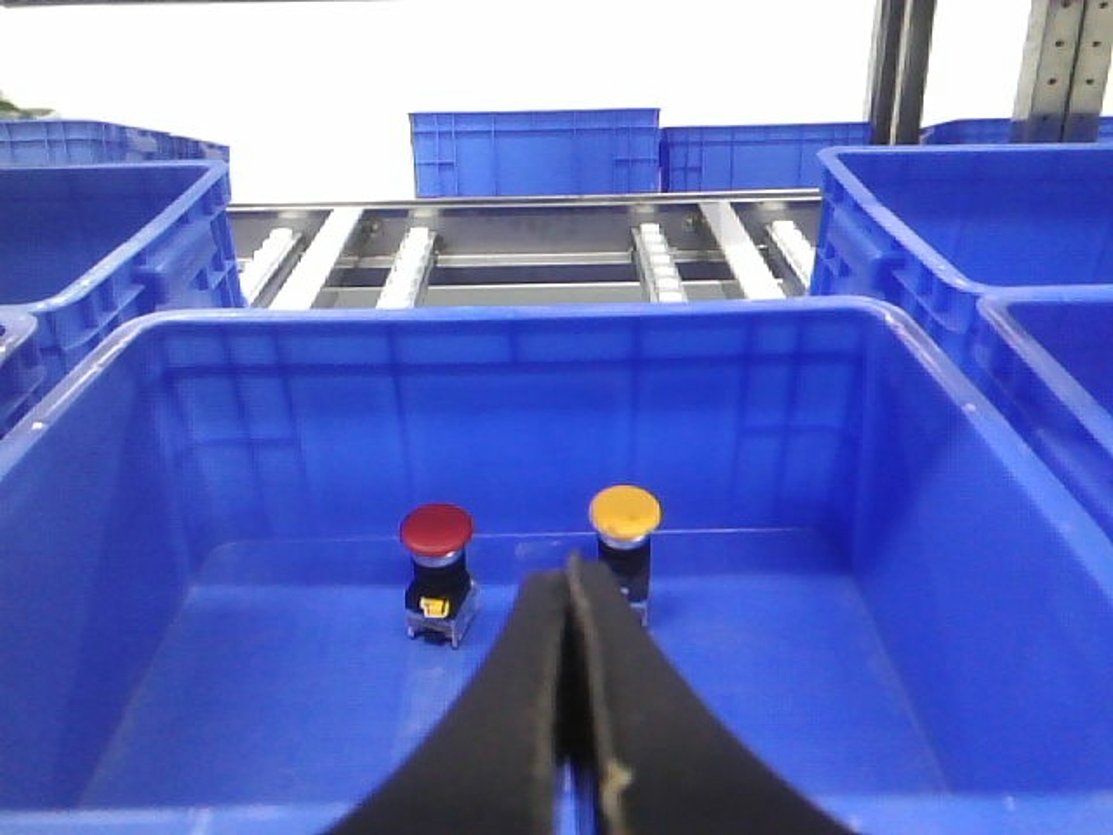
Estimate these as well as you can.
Quick one: depth of the blue crate at (546, 152)? Report lengths in m.
It's 1.37 metres away.
Tell me the width of the yellow button at (623, 508) in the real world. Report lengths in m.
Probably around 0.04 metres.
depth of the blue box at (748, 155)
Report lengths in m.
About 1.65 metres.
